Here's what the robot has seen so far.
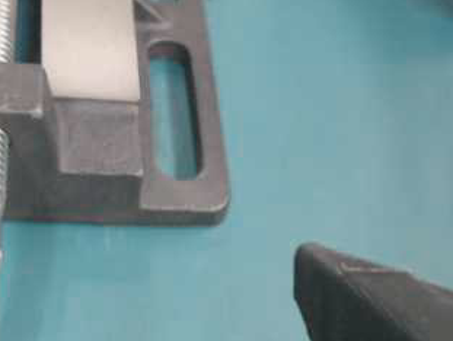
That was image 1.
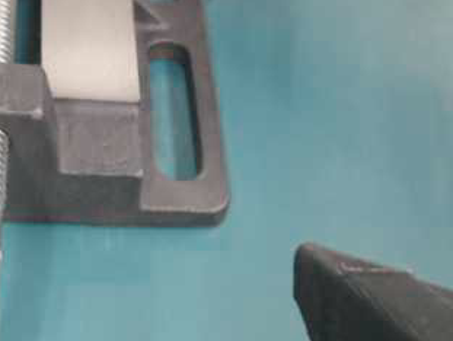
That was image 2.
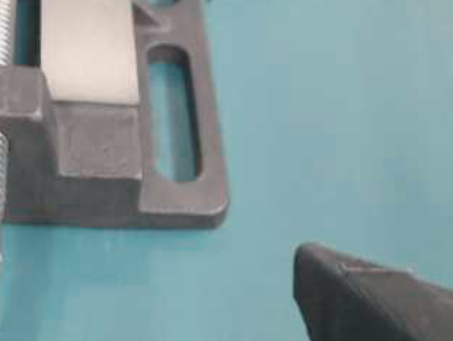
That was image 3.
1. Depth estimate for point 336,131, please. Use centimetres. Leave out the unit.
34.5
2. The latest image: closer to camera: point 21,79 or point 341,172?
point 21,79
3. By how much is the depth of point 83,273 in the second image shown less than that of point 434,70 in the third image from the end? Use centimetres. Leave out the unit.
9.8
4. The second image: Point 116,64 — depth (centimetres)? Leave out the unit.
30.5
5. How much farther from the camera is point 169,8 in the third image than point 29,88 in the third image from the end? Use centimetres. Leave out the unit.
10.2
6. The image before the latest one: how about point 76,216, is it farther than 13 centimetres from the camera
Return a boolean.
true
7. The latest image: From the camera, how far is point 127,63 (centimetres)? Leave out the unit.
30.7
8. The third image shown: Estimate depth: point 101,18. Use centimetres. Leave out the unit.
31.9
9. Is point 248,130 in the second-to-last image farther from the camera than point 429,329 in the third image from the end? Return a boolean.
true
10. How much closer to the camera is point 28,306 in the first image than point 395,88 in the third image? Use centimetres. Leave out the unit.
10.0
